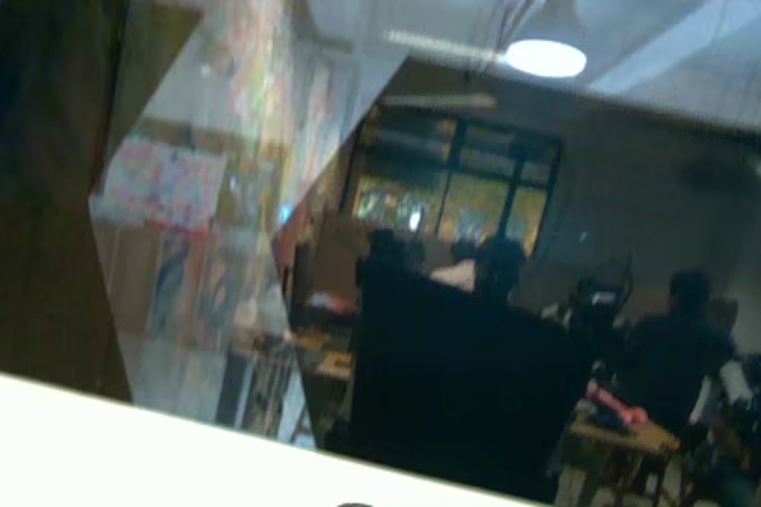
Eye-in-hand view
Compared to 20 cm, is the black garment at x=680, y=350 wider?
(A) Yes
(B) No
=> (B)
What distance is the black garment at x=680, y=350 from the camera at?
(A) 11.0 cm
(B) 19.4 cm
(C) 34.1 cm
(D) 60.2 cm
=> (D)
